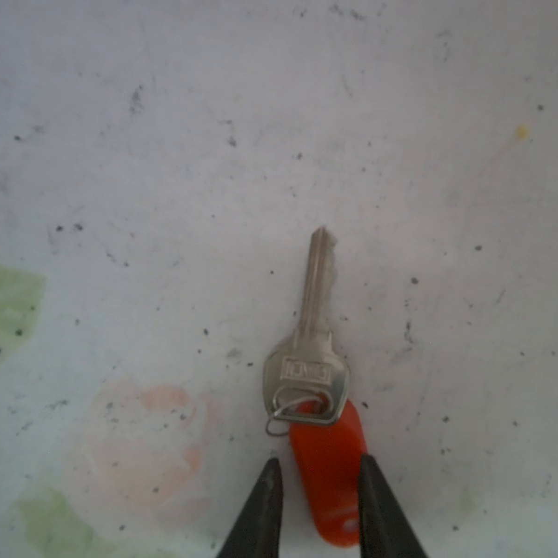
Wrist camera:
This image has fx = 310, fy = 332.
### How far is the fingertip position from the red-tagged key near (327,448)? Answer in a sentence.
The Euclidean distance from the gripper fingertips to the red-tagged key near (327,448) is 0.8 centimeters.

